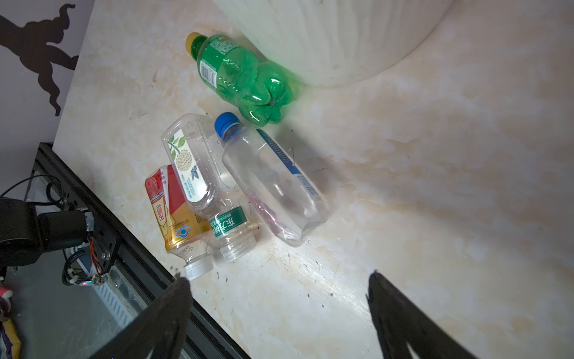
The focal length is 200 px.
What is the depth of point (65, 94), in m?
0.521
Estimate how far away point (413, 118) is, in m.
0.192
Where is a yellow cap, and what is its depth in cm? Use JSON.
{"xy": [192, 35], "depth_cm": 25.6}
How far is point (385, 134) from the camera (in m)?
0.201
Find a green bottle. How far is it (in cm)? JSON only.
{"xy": [248, 81], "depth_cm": 20.3}
